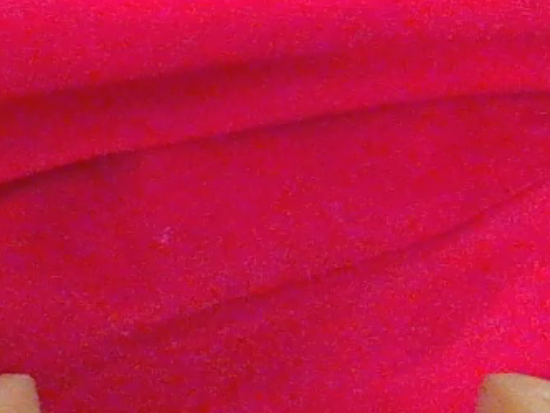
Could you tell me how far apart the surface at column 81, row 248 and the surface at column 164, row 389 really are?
0.027 m
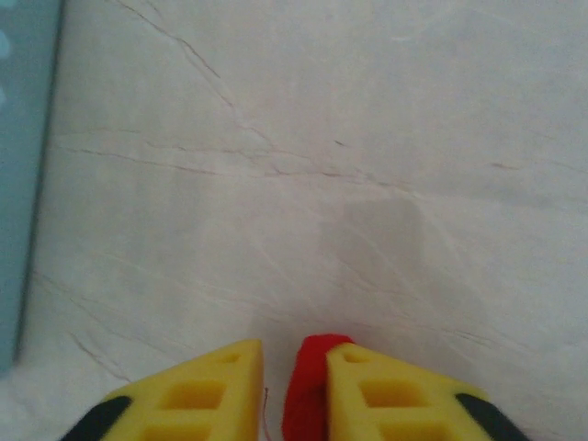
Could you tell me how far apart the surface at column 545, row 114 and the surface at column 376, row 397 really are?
0.082 m
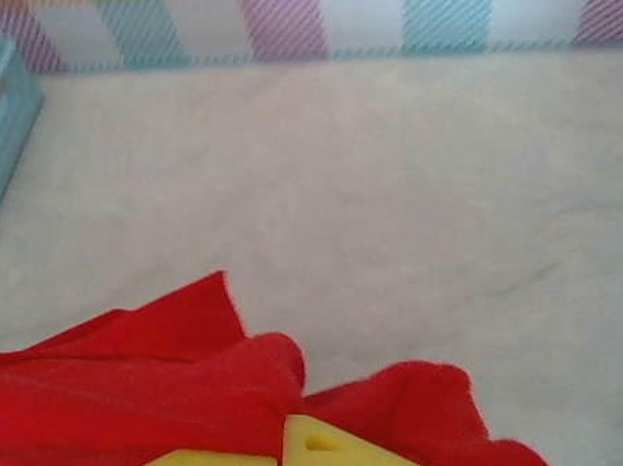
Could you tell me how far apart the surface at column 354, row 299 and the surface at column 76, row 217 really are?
0.304 m
